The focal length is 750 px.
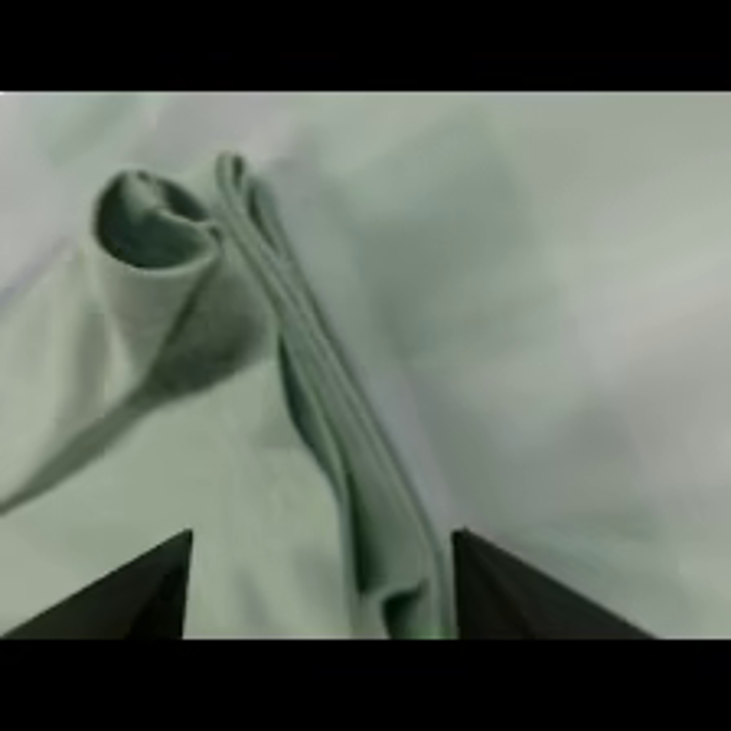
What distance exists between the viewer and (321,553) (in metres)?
0.173

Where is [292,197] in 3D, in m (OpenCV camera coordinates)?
(-0.005, -0.045, 0.162)

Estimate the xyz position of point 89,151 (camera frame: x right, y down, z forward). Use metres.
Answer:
(-0.058, -0.065, 0.190)

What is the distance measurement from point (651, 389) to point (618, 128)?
0.147ft

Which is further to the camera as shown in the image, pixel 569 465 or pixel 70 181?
pixel 70 181

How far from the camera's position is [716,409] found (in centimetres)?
12.7

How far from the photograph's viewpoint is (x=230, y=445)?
0.183 meters

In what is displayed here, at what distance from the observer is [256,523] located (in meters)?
0.184

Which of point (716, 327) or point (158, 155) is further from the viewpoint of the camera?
point (158, 155)

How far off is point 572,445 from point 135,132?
0.124m

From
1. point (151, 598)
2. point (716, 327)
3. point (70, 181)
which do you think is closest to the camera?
point (716, 327)

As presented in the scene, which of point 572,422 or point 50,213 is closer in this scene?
point 572,422

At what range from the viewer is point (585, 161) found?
129 mm

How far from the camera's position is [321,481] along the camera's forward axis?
0.169 m

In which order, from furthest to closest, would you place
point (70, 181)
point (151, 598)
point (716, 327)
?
point (70, 181) > point (151, 598) > point (716, 327)

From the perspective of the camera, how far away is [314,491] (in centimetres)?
17.1

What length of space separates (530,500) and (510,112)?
0.073 metres

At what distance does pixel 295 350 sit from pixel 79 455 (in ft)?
0.276

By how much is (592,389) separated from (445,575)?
5.4 cm

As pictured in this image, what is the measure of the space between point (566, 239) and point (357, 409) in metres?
0.055

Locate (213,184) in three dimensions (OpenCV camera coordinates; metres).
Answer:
(-0.023, -0.049, 0.163)

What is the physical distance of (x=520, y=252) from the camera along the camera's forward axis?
138mm

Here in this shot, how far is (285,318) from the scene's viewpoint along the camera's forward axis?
16.5 centimetres
